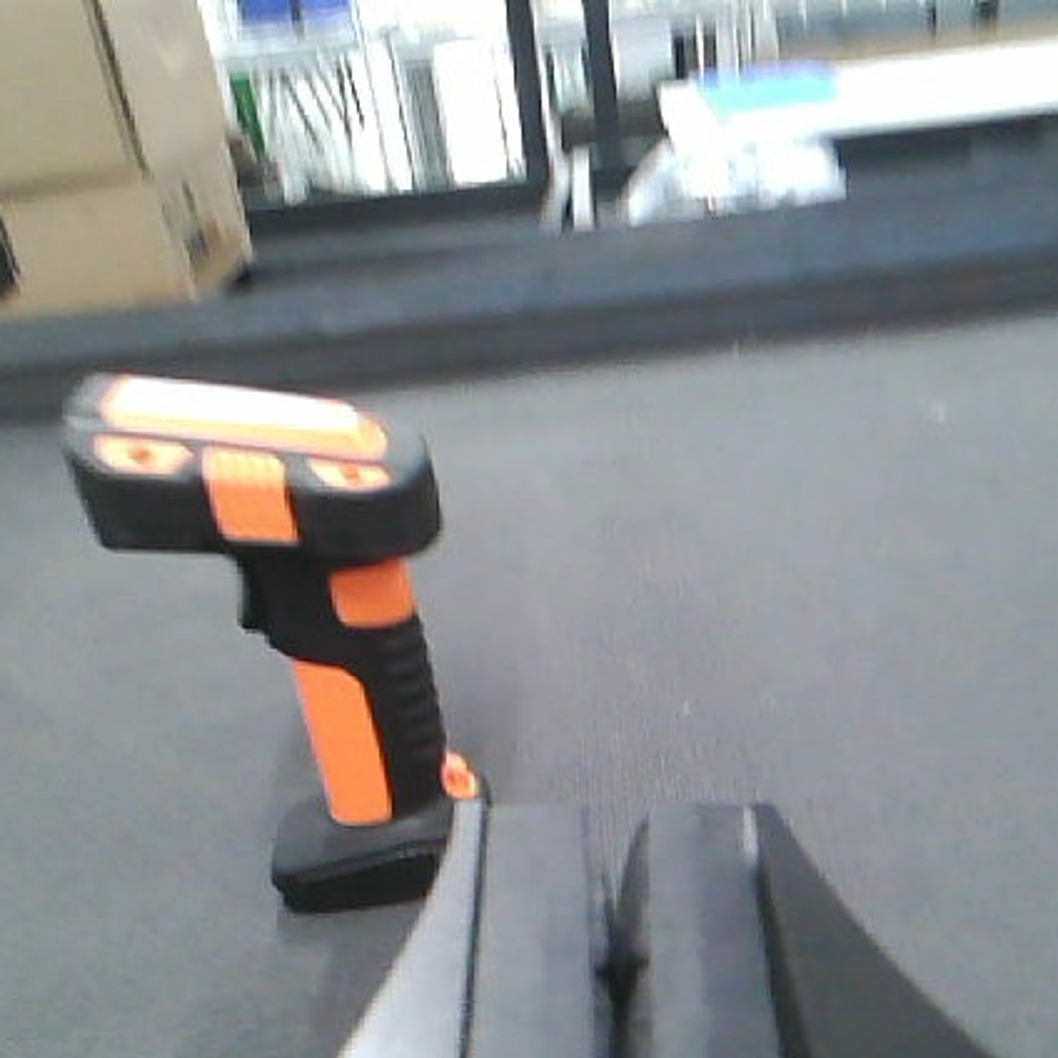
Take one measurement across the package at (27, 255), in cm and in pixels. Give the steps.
Real span ~ 8.5 cm
Endpoints: (17, 195), (38, 312)
Span in the image = sqrt((38 - 17)**2 + (312 - 195)**2) = 119 px
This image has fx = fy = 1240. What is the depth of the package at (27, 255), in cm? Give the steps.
Depth = focal length * real span / span in the image = 1240 * 8.5 / 119 = 88.6 cm
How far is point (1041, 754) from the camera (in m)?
0.455
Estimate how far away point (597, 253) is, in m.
0.887
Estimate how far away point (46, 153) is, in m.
0.875
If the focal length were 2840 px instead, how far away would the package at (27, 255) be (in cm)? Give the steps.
Depth = focal length * real span / span in the image = 2840 * 8.5 / 119 = 202.9 cm
